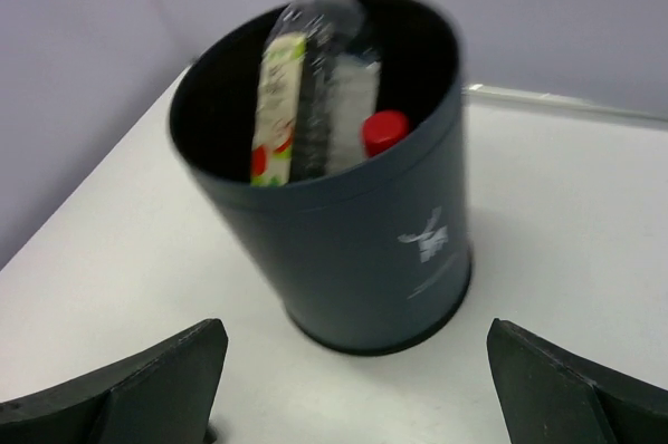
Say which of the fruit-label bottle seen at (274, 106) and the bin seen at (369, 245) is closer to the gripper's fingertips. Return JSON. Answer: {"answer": "bin"}
